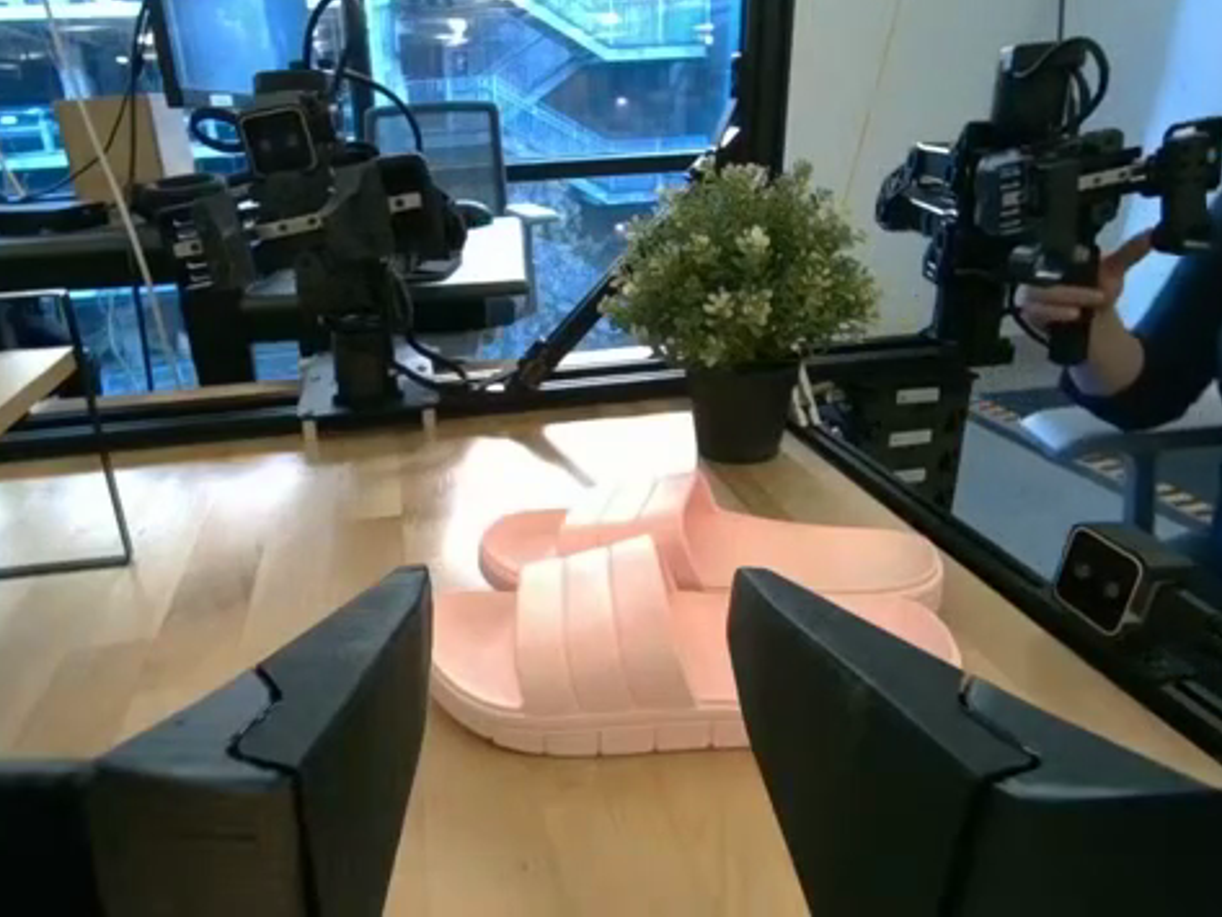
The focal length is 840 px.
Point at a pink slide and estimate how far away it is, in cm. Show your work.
Location: (582, 659)
Endpoints: (576, 553), (592, 754)
Size in the image = sqrt((592 - 576)^2 + (754 - 553)^2) = 202 px
True size ≈ 9.6 cm
Depth = focal length * true size / size in the image = 840 * 9.6 / 202 = 39.9 cm
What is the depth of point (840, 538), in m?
0.474
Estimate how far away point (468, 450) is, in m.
0.730
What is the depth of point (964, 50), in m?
2.394
